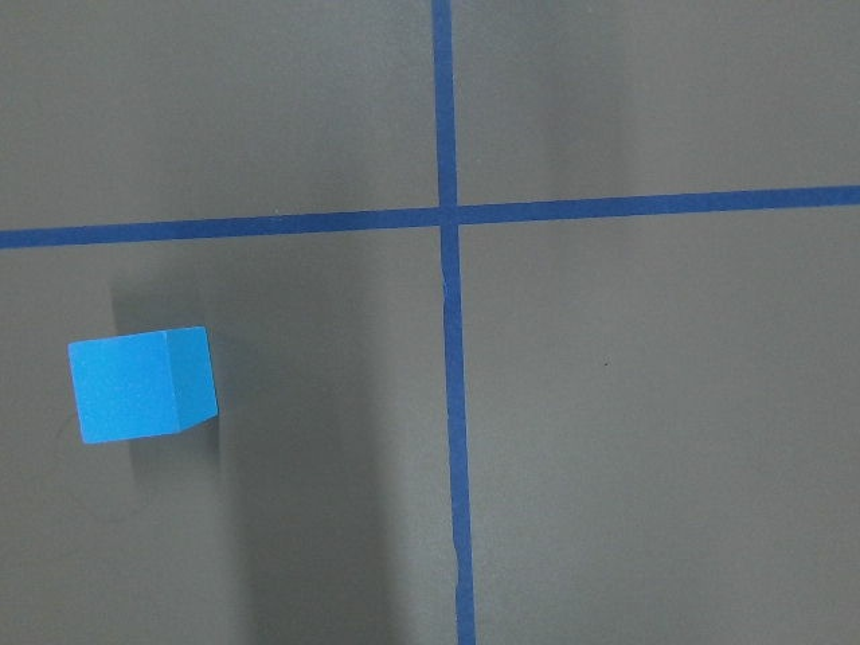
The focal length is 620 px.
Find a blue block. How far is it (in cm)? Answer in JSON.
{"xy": [141, 383], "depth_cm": 29.6}
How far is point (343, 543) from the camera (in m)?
0.356
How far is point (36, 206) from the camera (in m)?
0.347
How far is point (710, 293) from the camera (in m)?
0.338
